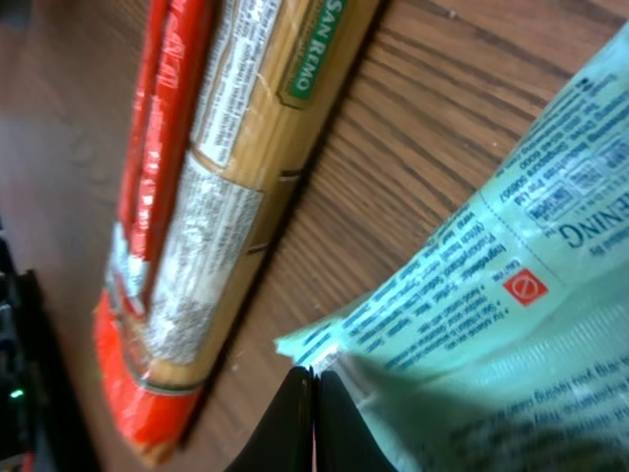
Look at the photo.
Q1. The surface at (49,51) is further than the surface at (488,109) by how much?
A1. ~0.261 meters

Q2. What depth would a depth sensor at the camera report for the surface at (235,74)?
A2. ~0.111 meters

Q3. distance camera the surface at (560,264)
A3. ~0.066 meters

